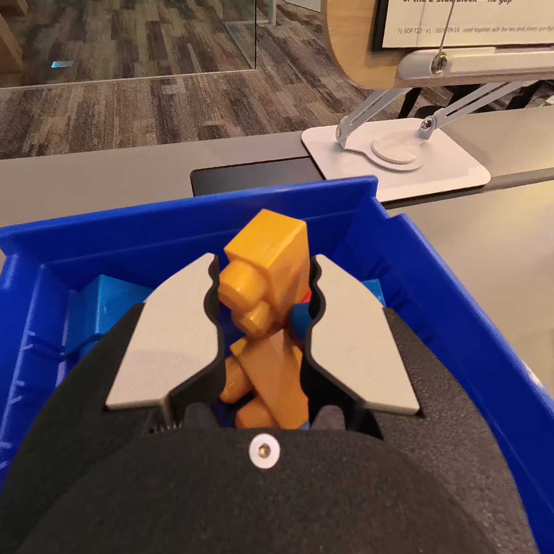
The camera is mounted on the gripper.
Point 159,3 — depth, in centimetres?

311.9 centimetres

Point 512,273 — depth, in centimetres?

26.8 centimetres

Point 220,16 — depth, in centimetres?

296.9 centimetres

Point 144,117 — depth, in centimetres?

168.4 centimetres

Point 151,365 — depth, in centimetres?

6.9 centimetres

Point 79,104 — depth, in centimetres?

172.2 centimetres

